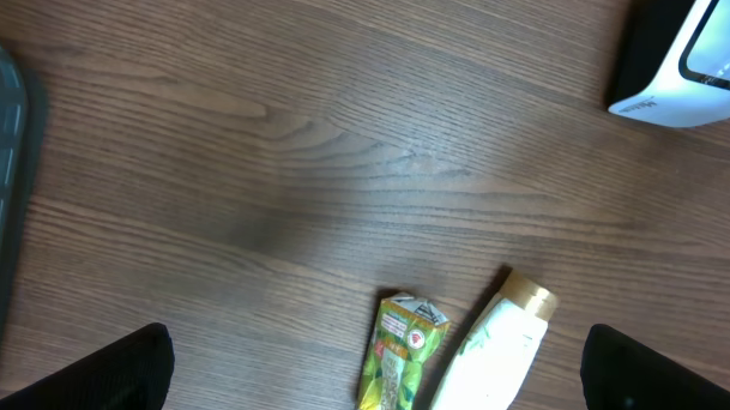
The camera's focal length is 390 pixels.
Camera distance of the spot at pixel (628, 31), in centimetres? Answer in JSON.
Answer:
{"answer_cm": 35.9}
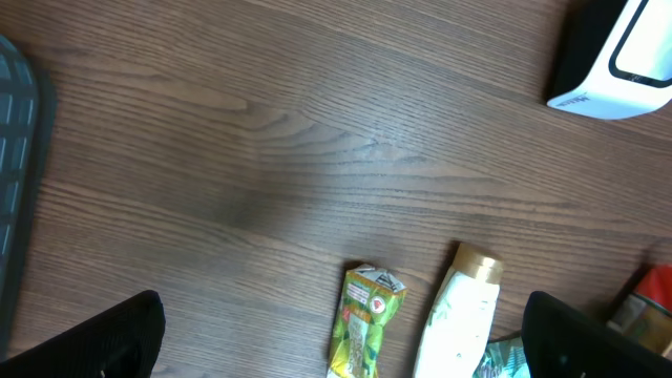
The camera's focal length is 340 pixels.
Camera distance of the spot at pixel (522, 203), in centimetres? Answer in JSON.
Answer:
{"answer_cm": 37.4}
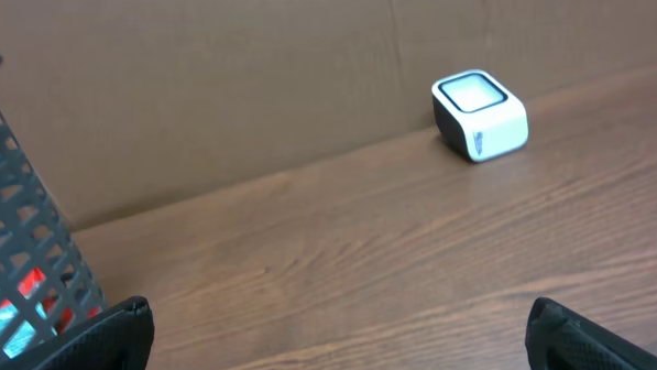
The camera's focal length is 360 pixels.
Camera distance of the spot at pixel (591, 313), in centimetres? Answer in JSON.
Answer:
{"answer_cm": 26.0}
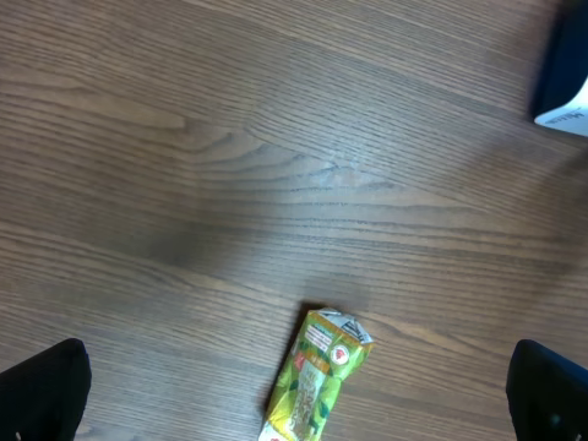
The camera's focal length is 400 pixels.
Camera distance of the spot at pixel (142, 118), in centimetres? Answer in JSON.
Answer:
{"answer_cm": 32.2}
